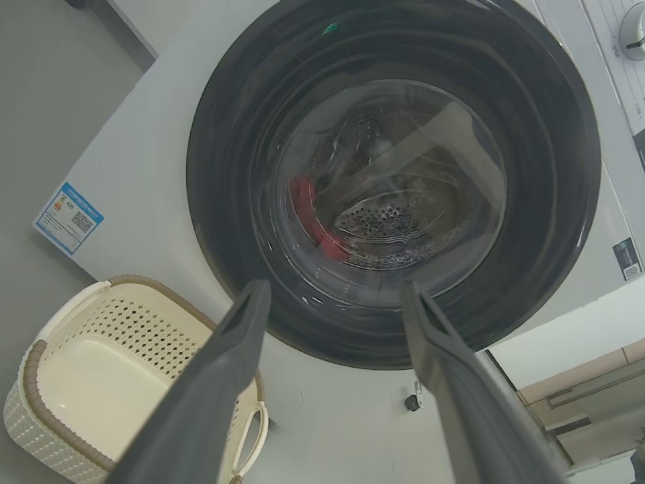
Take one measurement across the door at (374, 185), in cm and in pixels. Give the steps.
Real size ~ 41.9 cm
Edge pixels: (186, 185), (599, 185)
Size in the image = 599 - 186 = 413 px
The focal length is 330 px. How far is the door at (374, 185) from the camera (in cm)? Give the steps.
Depth = focal length * real size / size in the image = 330 * 41.9 / 413 = 33.5 cm
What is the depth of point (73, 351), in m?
0.41
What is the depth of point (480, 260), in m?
0.40
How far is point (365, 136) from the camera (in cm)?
39.6
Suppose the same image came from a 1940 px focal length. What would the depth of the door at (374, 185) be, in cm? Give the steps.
Depth = focal length * real size / size in the image = 1940 * 41.9 / 413 = 196.8 cm
